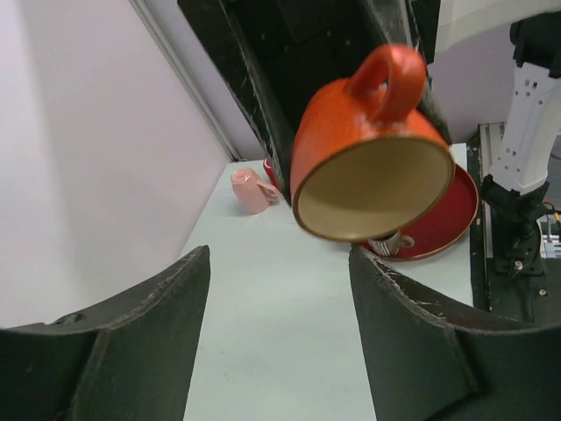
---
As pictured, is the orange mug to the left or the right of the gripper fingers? right
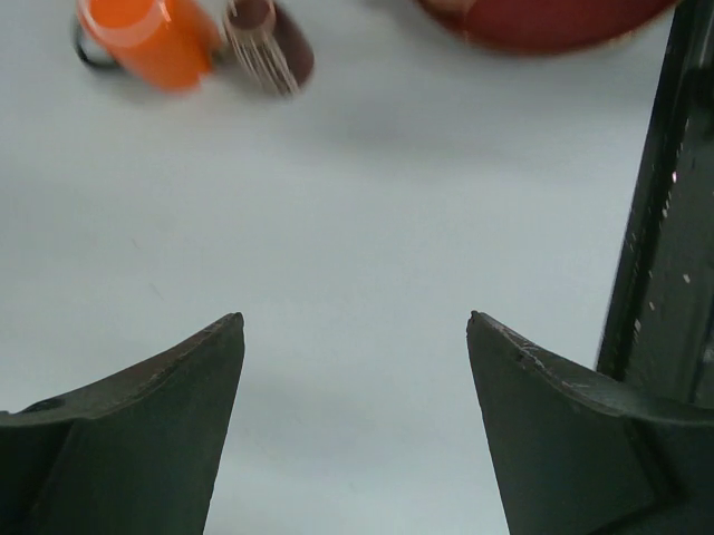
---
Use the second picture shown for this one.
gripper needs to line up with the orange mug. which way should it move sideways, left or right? left
